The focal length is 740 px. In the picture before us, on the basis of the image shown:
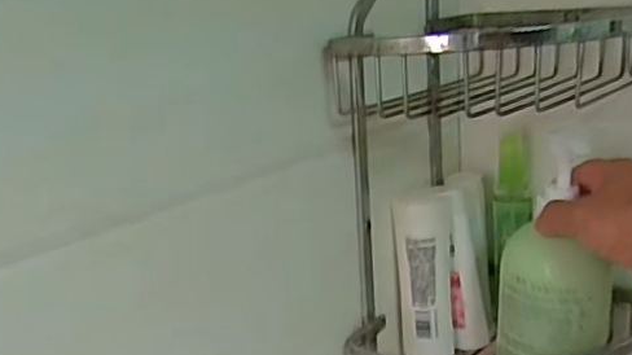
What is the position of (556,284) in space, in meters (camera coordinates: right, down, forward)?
(0.170, 0.075, 0.518)

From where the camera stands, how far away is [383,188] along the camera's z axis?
0.587 metres

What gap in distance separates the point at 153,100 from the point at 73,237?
0.306ft

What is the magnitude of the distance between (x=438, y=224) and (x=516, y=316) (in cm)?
9.8

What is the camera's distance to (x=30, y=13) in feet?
1.263

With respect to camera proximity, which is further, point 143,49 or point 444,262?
point 444,262

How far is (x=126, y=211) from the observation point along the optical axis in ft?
1.377

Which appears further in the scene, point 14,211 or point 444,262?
point 444,262

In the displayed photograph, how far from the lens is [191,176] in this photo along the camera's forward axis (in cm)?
45.3

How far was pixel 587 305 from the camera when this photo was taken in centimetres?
51.5

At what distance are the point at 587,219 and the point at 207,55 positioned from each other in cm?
25.4

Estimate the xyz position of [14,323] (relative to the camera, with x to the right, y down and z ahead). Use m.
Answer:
(-0.149, 0.072, 0.368)

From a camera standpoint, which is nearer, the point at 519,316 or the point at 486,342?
the point at 519,316

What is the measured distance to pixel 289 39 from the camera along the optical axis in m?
0.494

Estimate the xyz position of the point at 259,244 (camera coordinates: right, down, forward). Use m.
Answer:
(-0.038, 0.045, 0.499)

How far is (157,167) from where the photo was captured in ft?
1.430

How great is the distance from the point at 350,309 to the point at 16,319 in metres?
0.269

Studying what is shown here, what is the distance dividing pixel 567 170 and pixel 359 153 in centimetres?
14.9

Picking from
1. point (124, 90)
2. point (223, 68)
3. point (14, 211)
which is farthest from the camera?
point (223, 68)

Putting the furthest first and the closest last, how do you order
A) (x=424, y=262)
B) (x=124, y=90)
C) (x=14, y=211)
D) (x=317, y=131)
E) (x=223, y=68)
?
(x=424, y=262), (x=317, y=131), (x=223, y=68), (x=124, y=90), (x=14, y=211)

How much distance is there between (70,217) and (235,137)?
122 mm

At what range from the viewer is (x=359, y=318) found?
576 millimetres

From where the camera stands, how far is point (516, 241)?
21.37 inches
